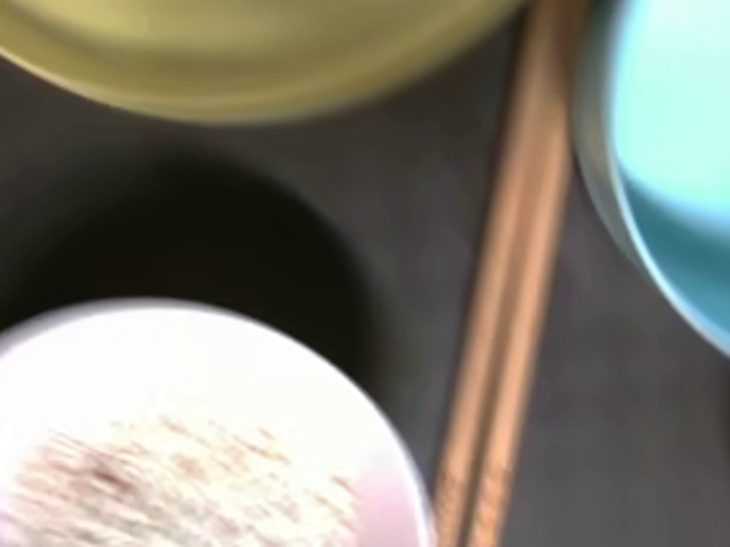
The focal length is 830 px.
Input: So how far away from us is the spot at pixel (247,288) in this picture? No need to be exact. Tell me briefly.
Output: The spot at pixel (247,288) has a depth from the camera of 21 cm.
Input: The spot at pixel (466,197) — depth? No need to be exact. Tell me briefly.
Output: The range from the camera to the spot at pixel (466,197) is 22 cm.
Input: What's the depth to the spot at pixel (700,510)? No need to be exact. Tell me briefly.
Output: From the lens, the spot at pixel (700,510) is about 24 cm away.
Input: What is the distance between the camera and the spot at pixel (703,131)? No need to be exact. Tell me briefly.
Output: The spot at pixel (703,131) lies at roughly 22 cm from the camera.
